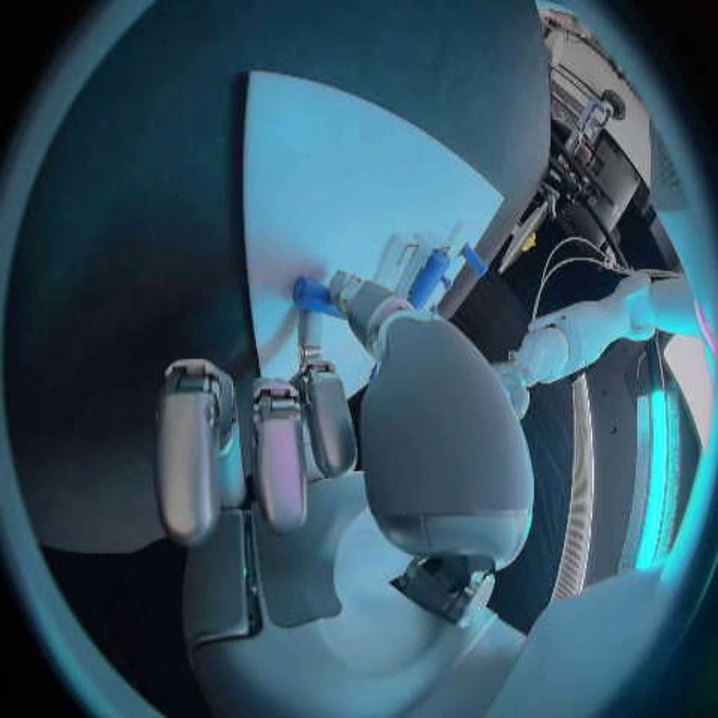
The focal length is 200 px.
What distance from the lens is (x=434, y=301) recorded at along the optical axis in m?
0.35

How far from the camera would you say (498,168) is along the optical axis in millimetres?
170

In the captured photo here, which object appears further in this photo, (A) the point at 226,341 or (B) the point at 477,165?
(B) the point at 477,165

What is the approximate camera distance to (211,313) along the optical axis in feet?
0.29

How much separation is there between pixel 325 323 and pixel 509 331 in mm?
2220

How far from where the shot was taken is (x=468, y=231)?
0.24 m

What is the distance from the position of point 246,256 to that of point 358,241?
7.4 cm

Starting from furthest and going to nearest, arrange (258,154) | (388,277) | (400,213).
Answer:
(388,277), (400,213), (258,154)

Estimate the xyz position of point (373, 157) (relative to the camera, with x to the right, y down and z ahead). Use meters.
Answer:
(0.010, -0.086, 0.086)

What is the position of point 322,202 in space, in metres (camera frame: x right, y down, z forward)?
(-0.016, -0.063, 0.089)

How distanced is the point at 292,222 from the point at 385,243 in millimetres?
83

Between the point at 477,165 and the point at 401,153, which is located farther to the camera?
the point at 477,165

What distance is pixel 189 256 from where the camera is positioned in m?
0.06

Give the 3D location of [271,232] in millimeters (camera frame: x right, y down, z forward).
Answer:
(-38, -47, 82)

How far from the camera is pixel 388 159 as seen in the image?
92 mm

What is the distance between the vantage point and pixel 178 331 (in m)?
0.08

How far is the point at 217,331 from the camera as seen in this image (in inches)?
3.91

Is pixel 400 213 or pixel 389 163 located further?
pixel 400 213

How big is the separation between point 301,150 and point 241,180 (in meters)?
0.03

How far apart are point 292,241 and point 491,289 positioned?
90.41 inches

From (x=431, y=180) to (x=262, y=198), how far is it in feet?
0.41

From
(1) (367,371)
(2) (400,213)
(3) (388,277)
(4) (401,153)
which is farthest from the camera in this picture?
(1) (367,371)

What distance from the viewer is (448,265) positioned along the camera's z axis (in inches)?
6.80
